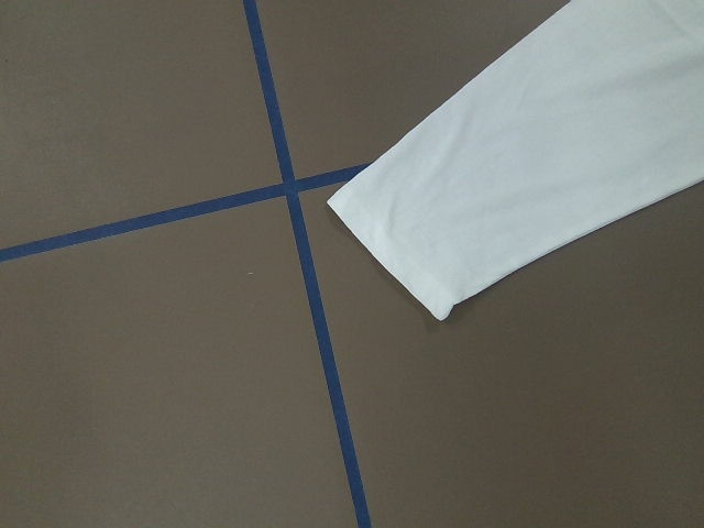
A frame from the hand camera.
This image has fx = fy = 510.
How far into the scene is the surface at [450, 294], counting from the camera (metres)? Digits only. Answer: 0.390
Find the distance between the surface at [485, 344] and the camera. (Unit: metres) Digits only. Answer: 0.392
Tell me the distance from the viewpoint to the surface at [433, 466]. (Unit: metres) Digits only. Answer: 0.389
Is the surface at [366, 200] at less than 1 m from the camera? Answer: Yes.
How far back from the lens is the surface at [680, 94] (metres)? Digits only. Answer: 0.394
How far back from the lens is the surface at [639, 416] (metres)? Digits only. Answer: 0.384
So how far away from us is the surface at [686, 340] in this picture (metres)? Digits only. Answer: 0.385
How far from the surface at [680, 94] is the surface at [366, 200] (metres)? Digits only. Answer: 0.256
